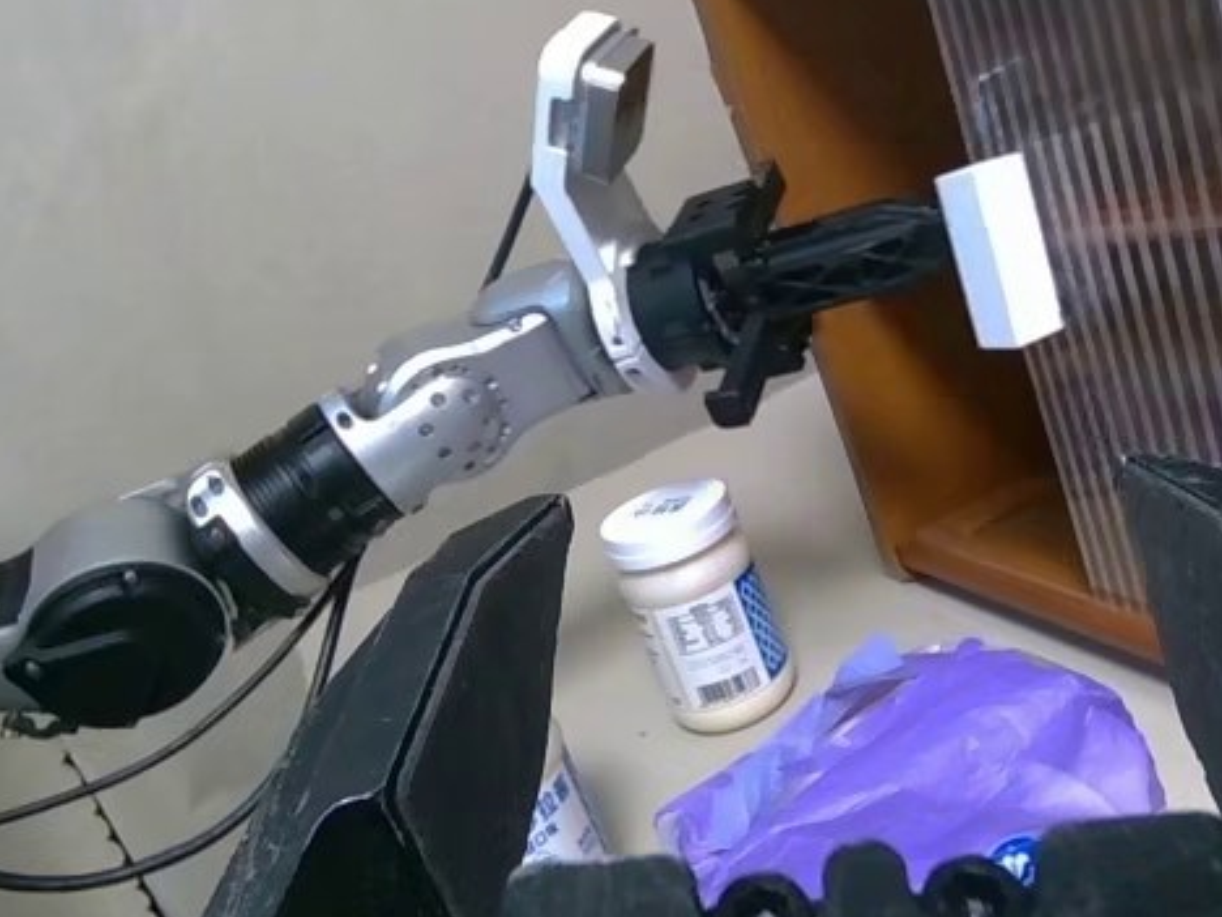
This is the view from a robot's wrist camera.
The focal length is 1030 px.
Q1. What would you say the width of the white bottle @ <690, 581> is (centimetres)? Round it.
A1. 5 centimetres

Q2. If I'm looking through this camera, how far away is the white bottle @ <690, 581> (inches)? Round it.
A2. 16 inches

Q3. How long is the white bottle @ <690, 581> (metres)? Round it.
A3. 0.10 metres

